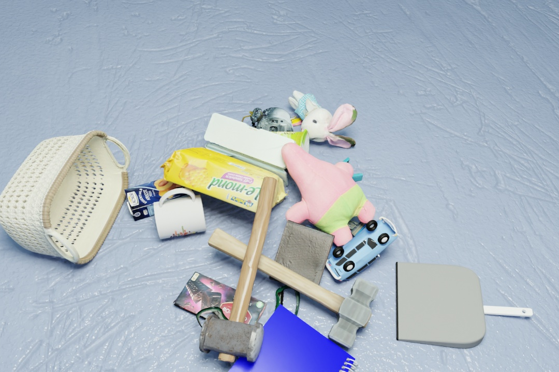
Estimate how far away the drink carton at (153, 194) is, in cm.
99.5
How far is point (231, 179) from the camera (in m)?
0.932
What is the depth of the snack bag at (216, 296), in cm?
86.7
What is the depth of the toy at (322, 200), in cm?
97.2
